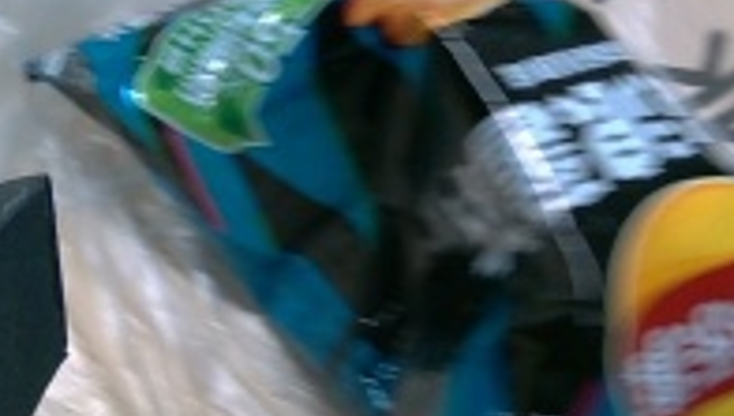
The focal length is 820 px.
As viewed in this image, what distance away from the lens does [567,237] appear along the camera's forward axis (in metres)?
0.15

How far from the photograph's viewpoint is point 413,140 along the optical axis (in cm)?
18.1

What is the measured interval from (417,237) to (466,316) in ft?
0.09

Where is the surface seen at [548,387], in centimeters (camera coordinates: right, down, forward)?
(3.2, 3.1, 14.6)

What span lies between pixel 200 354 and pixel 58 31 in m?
0.10

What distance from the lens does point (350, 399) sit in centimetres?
22.0

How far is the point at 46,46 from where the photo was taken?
21.1 cm

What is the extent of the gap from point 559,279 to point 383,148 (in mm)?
59

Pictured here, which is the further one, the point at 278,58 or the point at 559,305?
the point at 278,58

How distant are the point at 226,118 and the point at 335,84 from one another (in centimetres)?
2.9

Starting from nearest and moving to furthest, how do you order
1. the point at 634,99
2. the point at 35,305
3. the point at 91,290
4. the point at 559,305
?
the point at 35,305
the point at 559,305
the point at 634,99
the point at 91,290

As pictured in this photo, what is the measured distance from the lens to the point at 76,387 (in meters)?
0.21

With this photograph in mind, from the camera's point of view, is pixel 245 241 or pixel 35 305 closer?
pixel 35 305

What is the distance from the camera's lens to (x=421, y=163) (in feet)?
0.59

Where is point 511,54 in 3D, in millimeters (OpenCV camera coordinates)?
(30, -32, 168)

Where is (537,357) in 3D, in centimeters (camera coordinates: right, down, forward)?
(3.0, 2.6, 14.7)

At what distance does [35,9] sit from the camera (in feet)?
0.66

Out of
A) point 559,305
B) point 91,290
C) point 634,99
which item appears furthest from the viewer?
point 91,290

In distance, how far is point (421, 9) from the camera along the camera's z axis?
172 millimetres

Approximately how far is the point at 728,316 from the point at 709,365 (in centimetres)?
1.0

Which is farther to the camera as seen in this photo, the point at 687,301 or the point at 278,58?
the point at 278,58

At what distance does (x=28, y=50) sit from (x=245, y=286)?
0.09m

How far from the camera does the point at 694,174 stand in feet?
0.52
